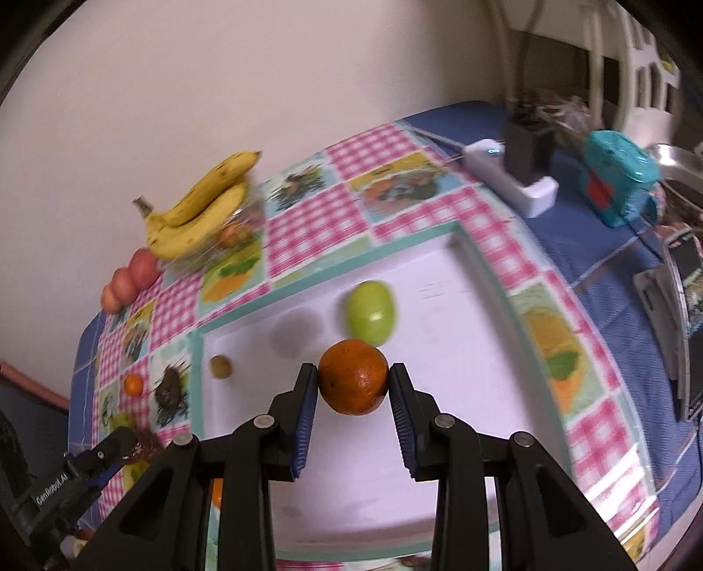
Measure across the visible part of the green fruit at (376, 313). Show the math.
Actual span ≈ 4.1 cm
Edges: (343, 315), (397, 312)
Span in pixels = √((397 − 343)² + (315 − 312)²) = 54 px
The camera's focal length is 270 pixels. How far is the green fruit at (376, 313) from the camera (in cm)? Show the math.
Distance = focal length × actual span / span in pixels = 270 × 4.1 / 54 = 20.5 cm
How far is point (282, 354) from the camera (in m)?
0.240
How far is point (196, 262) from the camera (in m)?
0.334
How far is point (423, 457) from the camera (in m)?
0.066
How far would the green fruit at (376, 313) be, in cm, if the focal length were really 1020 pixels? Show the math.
Distance = focal length × actual span / span in pixels = 1020 × 4.1 / 54 = 77.4 cm
